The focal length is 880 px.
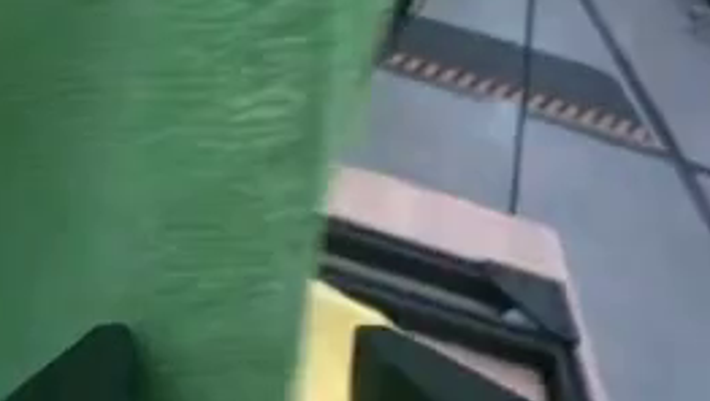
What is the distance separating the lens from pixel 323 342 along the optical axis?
0.524m

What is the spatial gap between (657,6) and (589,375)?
4.418 m

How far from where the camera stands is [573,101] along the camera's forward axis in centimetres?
333.9

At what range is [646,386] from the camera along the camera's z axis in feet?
7.081

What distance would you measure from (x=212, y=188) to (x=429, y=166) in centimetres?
252.4

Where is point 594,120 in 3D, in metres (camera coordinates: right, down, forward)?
(0.793, -0.274, 3.272)

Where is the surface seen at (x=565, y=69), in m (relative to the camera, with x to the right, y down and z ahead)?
(0.765, -0.498, 3.591)

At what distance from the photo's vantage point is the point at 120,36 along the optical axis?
0.106m

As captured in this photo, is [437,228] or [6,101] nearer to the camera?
[6,101]

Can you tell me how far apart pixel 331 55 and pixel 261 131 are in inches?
0.47

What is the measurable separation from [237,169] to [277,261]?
0.47 inches

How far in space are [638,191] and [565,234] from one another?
1.656 ft

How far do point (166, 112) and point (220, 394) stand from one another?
3.5cm

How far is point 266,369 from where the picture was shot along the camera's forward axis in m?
0.106

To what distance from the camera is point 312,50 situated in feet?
0.340

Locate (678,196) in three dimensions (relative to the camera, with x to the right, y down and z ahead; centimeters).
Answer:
(98.6, -1.2, 305.2)

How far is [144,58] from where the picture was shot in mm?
106

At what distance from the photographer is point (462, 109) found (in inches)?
117.85

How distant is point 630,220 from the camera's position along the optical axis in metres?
2.794

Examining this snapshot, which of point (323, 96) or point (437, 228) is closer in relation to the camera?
point (323, 96)
